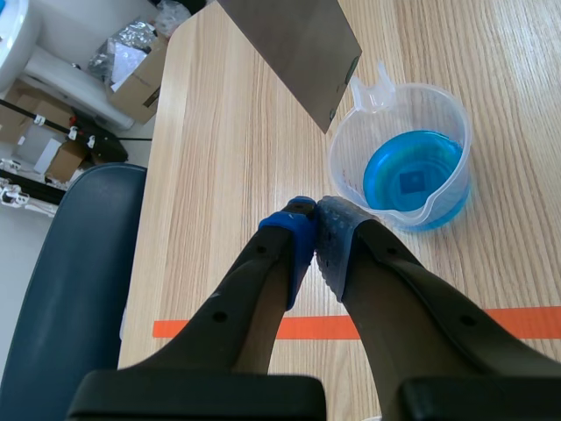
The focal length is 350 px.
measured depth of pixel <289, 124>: 40.1cm
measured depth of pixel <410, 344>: 7.7cm
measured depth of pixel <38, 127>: 193.3cm
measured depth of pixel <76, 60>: 203.6cm
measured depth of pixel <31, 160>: 189.4cm
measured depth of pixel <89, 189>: 51.9cm
